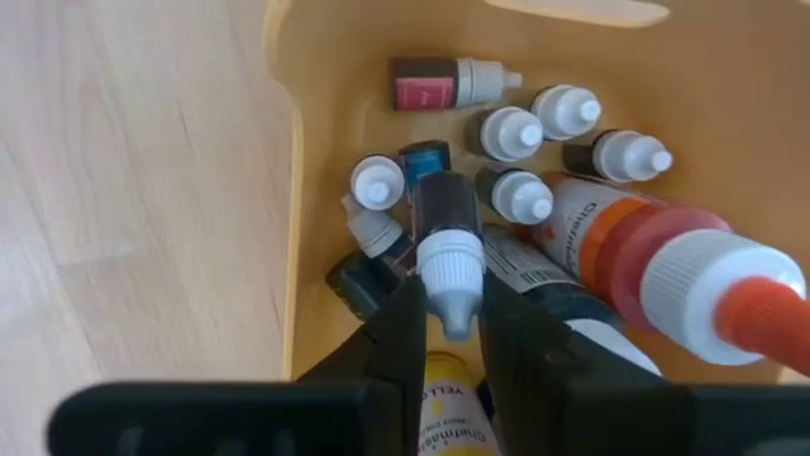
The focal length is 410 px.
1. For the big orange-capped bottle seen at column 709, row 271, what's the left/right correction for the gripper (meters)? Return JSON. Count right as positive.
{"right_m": 0.056}
